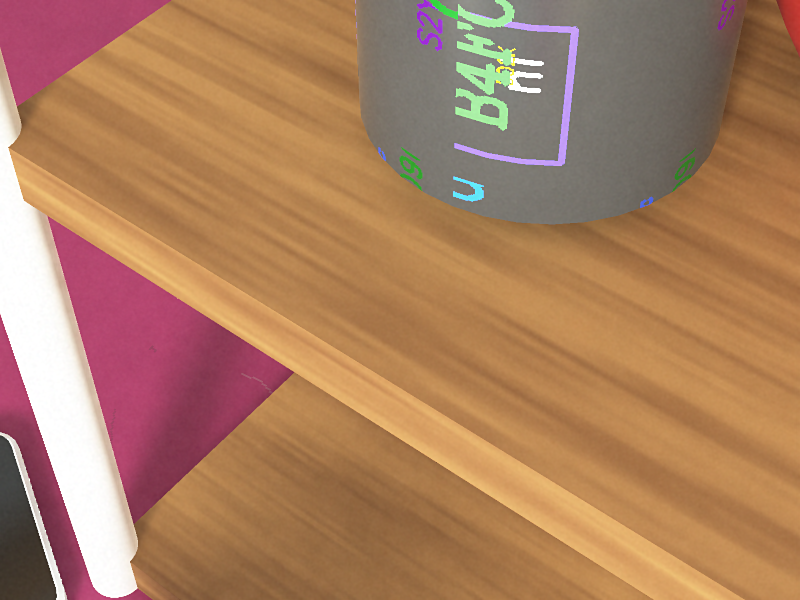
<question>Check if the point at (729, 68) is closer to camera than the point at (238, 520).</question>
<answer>Yep</answer>
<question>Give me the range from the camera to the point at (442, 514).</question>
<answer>419 mm from the camera.</answer>
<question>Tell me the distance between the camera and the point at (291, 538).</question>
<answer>Estimated at 414 mm.</answer>
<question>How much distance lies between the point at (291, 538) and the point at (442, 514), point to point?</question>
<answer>45 mm or so.</answer>
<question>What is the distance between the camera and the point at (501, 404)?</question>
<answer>The depth is 243 mm.</answer>
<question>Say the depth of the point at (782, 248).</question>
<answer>Close to 267 mm.</answer>
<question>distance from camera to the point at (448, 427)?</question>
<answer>I'd say 243 mm.</answer>
